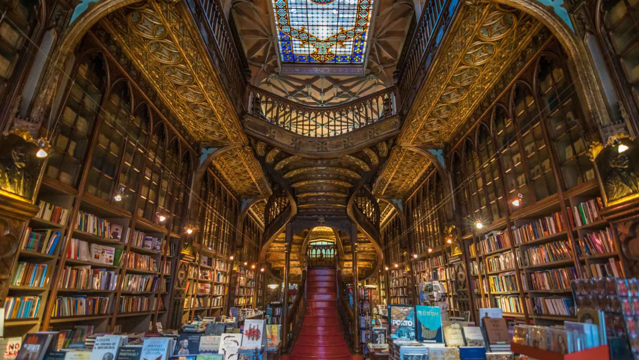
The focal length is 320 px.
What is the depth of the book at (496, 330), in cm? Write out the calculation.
Edge pixels: (483, 329), (508, 329)
Real span ≈ 21.2 cm
Apparent span = 508 − 483 = 25 px
Depth = focal length × real span / apparent span = 320 × 21.2 / 25 = 271.4 cm
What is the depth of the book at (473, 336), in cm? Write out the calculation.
Edge pixels: (463, 336), (483, 336)
Real span ≈ 15.4 cm
Apparent span = 483 − 463 = 20 px
Depth = focal length × real span / apparent span = 320 × 15.4 / 20 = 246.4 cm
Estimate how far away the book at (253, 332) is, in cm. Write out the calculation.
Edge pixels: (253, 319), (253, 348)
Real span ≈ 25.2 cm
Apparent span = 348 − 319 = 29 px
Depth = focal length × real span / apparent span = 320 × 25.2 / 29 = 278.1 cm
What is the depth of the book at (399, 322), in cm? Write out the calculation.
Edge pixels: (401, 305), (401, 339)
Real span ≈ 29.5 cm
Apparent span = 339 − 305 = 34 px
Depth = focal length × real span / apparent span = 320 × 29.5 / 34 = 277.6 cm
